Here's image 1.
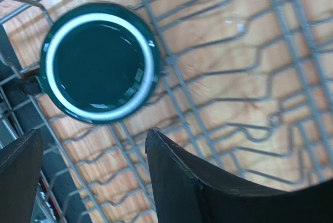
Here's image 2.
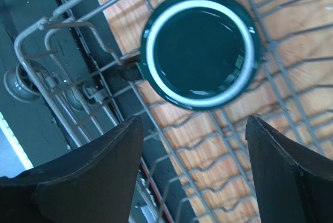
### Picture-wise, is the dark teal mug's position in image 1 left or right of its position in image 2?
Left

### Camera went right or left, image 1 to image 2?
Left

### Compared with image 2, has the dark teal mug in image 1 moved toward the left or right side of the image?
Left

